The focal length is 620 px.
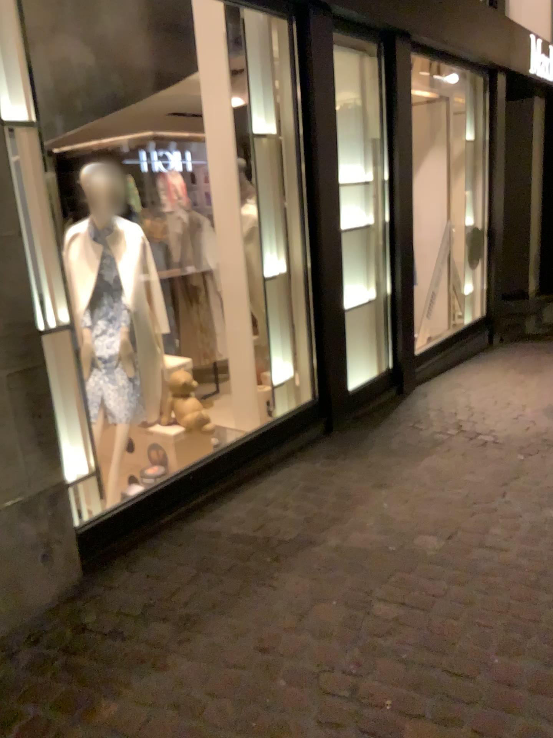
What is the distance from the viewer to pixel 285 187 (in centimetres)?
375

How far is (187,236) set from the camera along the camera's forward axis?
4.71 metres

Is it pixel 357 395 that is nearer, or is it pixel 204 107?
pixel 204 107

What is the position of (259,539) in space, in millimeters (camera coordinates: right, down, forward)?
(-70, 773, 2689)

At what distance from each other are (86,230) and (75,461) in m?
1.53

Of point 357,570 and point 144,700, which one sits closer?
point 144,700

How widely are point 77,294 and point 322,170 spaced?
61.6 inches

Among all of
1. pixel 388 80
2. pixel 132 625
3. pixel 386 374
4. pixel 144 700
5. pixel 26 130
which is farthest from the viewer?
pixel 386 374

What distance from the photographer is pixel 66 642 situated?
207 centimetres

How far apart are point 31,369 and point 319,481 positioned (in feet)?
5.50

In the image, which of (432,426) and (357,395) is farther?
(357,395)

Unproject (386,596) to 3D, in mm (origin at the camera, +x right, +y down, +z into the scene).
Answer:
(403, 857, 2252)

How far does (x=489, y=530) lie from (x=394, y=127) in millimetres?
2867

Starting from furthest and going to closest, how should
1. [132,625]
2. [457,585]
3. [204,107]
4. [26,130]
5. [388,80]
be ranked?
[388,80], [204,107], [457,585], [132,625], [26,130]

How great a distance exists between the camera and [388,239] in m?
4.51

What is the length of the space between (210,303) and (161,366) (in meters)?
1.46

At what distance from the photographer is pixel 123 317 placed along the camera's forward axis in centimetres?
347

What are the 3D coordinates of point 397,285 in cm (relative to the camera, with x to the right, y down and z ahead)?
(90, -56, 456)

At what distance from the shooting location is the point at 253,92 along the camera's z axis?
369 centimetres

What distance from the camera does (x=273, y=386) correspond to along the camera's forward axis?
418cm

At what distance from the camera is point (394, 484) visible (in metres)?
3.17

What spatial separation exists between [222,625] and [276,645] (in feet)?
0.73

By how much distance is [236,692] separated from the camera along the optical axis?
5.97ft
